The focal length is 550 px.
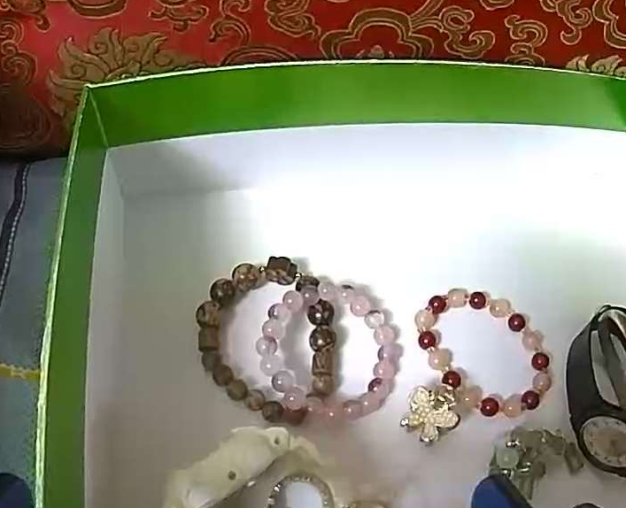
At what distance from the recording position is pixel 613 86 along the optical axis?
24.4cm

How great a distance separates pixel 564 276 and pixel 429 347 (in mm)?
77

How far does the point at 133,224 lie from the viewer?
0.234m

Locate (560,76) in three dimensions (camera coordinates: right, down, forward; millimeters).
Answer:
(120, -88, 236)

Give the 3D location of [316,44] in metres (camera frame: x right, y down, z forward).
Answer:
(0.003, -0.092, 0.226)

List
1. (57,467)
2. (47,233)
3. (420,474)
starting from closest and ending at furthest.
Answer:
(57,467)
(420,474)
(47,233)

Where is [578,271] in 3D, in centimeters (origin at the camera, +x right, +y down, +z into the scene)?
(12.3, 0.4, 23.2)

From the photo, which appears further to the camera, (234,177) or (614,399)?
(234,177)

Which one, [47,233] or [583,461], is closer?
[583,461]

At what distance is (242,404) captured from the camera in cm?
19.3

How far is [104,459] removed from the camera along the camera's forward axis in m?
0.175

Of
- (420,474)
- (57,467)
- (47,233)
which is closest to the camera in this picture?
(57,467)

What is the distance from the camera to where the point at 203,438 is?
18.4 centimetres

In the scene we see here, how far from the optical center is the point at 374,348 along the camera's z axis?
0.209 meters

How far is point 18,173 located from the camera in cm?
25.0

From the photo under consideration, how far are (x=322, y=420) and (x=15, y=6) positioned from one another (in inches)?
8.47

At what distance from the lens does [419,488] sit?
18.0 cm

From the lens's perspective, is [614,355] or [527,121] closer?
[614,355]

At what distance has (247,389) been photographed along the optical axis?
19.5 cm

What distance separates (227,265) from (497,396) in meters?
0.122

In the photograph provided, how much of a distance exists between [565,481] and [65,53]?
0.276m

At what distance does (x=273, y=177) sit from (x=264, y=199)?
0.037 feet

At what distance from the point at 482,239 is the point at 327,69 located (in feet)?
0.330
